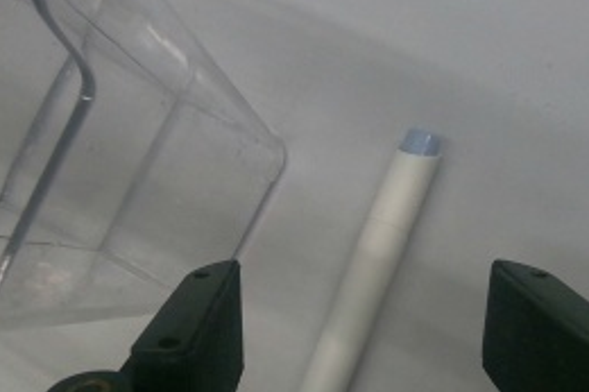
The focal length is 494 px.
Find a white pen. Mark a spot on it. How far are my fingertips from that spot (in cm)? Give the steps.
Where the fingertips would meet: at (350, 293), depth ≈ 11.2 cm
White pen: at (347, 339), depth ≈ 13.7 cm
Forward = object depth − fingertip depth = 13.7 − 11.2 = 2.5 cm
Right of the fingertips ≈ 0.1 cm
Down from the fingertips ≈ 1.4 cm
Straight-line distance = √(forward² + right² + down²) = √(2.5² + 0.1² + 1.4²) = 2.9 cm
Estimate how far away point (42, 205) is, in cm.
6.9
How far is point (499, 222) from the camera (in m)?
0.141
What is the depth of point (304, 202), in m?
0.151
